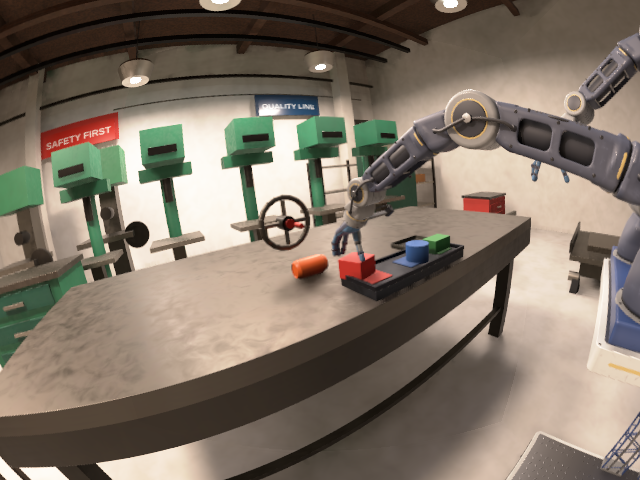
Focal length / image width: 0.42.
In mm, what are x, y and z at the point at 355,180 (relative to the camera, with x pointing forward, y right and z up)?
(609, 82, 138)

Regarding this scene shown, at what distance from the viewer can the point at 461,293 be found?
905mm

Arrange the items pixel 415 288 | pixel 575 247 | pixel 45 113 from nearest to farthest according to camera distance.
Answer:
pixel 415 288, pixel 575 247, pixel 45 113

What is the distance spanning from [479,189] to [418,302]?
533.8cm

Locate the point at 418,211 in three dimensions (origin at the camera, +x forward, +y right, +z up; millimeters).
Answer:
(1978, 764, 221)

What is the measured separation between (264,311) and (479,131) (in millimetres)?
648

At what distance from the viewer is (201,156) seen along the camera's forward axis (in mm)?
4914

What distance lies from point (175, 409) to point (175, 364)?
0.10 meters

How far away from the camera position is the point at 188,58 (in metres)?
4.31

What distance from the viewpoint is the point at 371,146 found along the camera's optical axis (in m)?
3.95

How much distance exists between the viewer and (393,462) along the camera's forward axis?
2.860 ft

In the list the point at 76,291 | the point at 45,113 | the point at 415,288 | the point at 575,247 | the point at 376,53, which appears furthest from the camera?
the point at 376,53

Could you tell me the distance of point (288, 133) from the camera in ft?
19.12

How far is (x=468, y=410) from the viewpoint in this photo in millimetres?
1053

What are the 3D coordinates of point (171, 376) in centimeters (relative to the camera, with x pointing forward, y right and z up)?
(43.7, -30.1, -27.7)

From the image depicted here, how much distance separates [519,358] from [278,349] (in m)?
1.67

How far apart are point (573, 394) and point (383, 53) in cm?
788.3

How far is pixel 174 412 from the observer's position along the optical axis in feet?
1.36

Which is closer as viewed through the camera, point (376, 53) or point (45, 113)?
point (45, 113)

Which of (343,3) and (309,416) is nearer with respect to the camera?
(309,416)

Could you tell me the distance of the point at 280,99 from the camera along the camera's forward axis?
539.4cm

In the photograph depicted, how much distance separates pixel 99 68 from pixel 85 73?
32.9cm

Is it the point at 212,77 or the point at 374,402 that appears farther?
the point at 212,77
